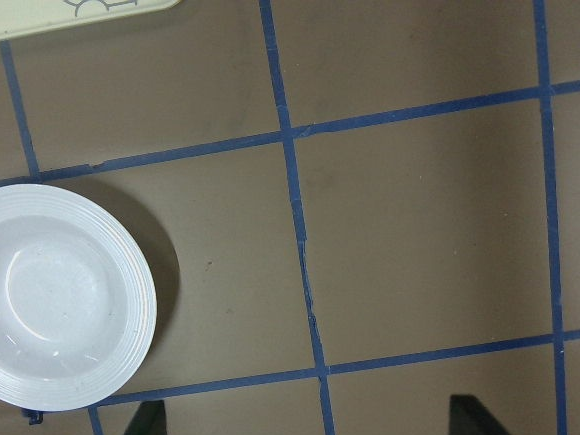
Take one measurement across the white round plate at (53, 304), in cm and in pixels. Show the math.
Real size ≈ 22.2 cm
Edges: (52, 187), (52, 410)
Size in pixels = 410 - 187 = 223 px
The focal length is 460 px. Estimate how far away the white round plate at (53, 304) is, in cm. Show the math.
Distance = focal length · real size / size in pixels = 460 · 22.2 / 223 = 45.8 cm
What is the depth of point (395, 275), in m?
0.456
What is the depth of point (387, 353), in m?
0.470
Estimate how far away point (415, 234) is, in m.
0.448
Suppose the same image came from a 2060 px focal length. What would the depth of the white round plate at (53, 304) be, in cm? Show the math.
Distance = focal length · real size / size in pixels = 2060 · 22.2 / 223 = 205.1 cm
